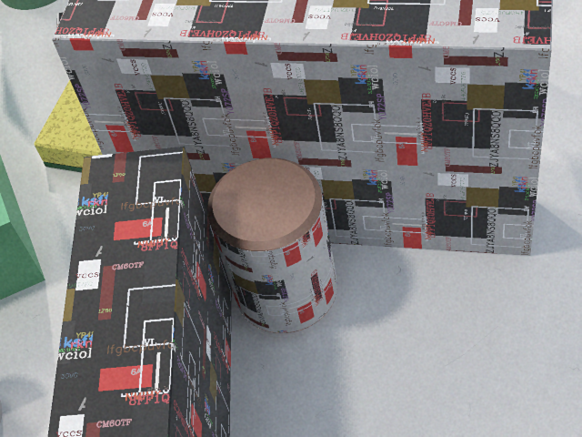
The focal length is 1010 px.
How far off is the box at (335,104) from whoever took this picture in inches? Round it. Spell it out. twenty-four inches
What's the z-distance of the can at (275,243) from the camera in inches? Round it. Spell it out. twenty-four inches
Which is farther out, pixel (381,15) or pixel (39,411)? pixel (39,411)
